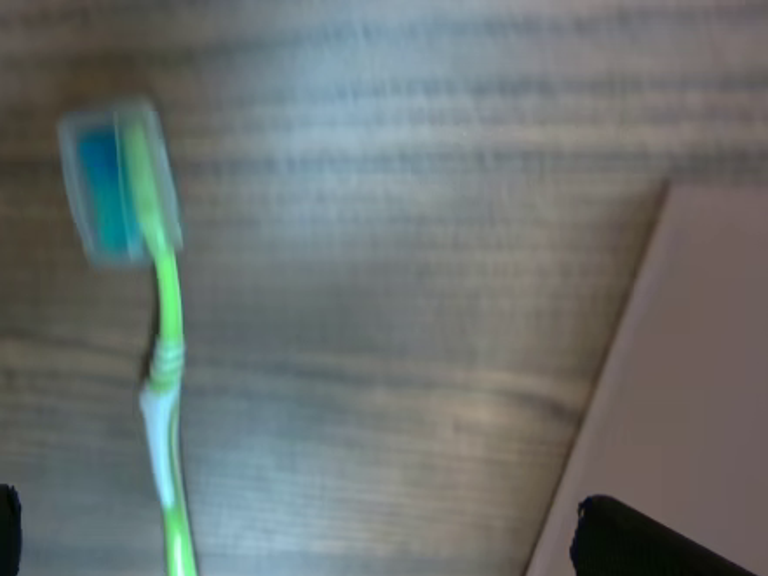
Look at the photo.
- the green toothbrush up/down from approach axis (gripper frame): 49 mm up.
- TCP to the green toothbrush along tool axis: 67 mm.
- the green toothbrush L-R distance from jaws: 44 mm to the left.
